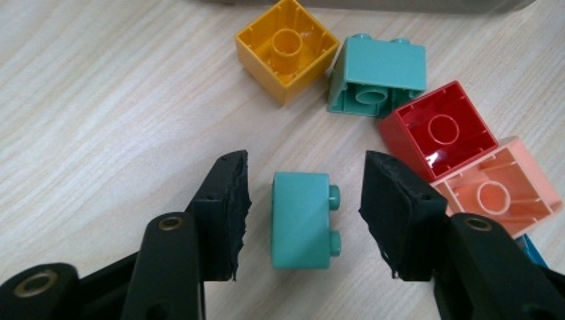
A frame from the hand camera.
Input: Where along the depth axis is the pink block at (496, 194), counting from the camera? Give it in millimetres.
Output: 114 mm
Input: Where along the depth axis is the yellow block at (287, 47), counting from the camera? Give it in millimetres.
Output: 128 mm
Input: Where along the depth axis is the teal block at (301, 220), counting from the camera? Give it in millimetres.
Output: 111 mm
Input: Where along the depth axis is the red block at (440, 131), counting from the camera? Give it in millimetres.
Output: 121 mm
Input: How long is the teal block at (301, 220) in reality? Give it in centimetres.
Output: 3.6 cm
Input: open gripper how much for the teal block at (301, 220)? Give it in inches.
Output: 0.9 in
